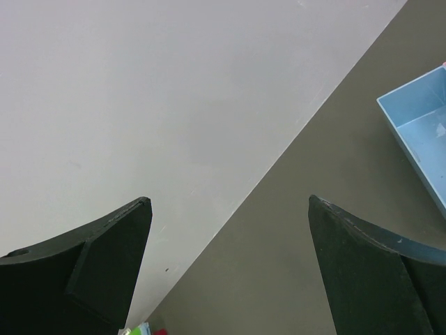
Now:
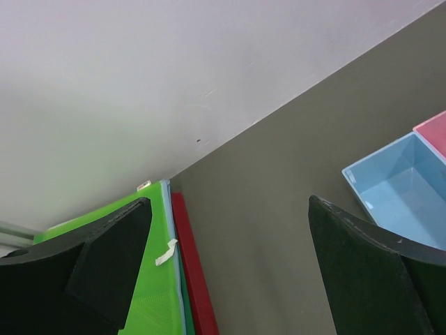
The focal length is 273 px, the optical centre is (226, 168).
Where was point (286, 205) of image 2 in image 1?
[264, 316]
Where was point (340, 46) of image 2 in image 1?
[263, 152]
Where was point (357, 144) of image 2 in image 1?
[306, 236]
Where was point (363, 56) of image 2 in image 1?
[286, 152]
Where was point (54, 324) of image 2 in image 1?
on the gripper
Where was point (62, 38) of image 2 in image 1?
[10, 238]
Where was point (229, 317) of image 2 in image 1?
out of view
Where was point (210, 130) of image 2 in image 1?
[175, 257]
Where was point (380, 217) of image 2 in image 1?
hidden
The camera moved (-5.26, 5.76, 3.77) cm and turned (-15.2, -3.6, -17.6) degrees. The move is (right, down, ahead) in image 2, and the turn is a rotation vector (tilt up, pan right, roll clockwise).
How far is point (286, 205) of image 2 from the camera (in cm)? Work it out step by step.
Match in image 1: (264, 316)
Lens distortion: small
Corrected for the turn = (264, 316) rotated by (15.2, 3.6, 17.6) degrees = (245, 240)
Parallax in x = 245 − 286 = -41 px
Pixels from centre = 245 − 226 = 19 px
Depth = (focal length × move right − pixels from centre × move ahead) ÷ parallax = (273 × (-5.26) − 19 × 3.77) ÷ (-41) = (-1435.98 − 71.63) ÷ (-41) = -1507.61 ÷ (-41) = 36.8 cm
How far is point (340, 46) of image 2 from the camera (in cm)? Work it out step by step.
Match in image 1: (263, 152)
Lens distortion: small
Corrected for the turn = (263, 152) rotated by (15.2, 3.6, 17.6) degrees = (297, 93)
Parallax in y = 93 − 46 = 47 px
Pixels from centre = 93 − 168 = -75 px
Depth = (focal length × move down − pixels from centre × move ahead) ÷ parallax = (273 × 5.76 − (-75) × 3.77) ÷ 47 = (1572.48 − (-282.75)) ÷ 47 = 1855.23 ÷ 47 = 39.5 cm
